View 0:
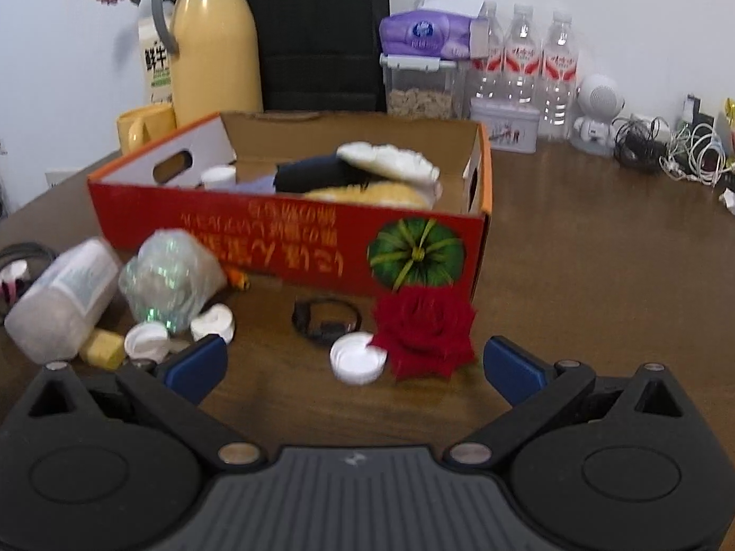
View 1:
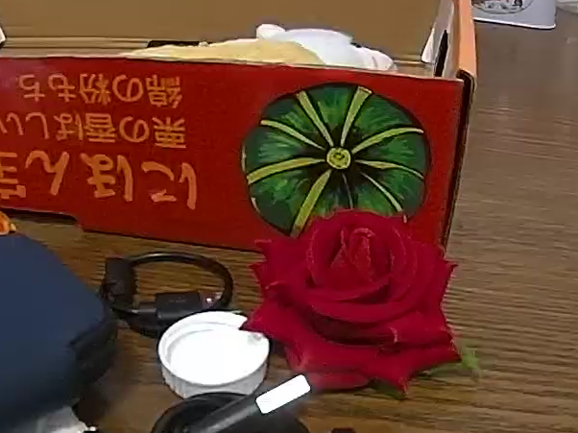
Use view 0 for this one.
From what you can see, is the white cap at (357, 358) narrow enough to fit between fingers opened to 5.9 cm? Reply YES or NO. YES
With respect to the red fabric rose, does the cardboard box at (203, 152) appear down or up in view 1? up
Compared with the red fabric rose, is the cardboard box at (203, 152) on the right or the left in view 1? left
